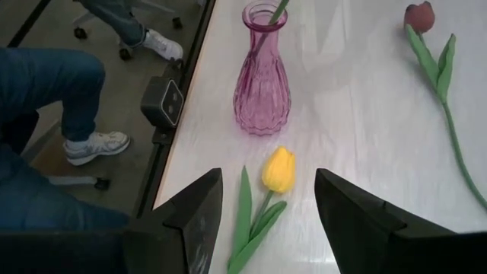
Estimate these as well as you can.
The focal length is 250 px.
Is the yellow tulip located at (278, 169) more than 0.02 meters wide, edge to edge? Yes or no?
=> yes
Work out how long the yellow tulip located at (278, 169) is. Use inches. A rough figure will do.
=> around 2 inches
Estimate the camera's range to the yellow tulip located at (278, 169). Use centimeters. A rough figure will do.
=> around 26 centimeters
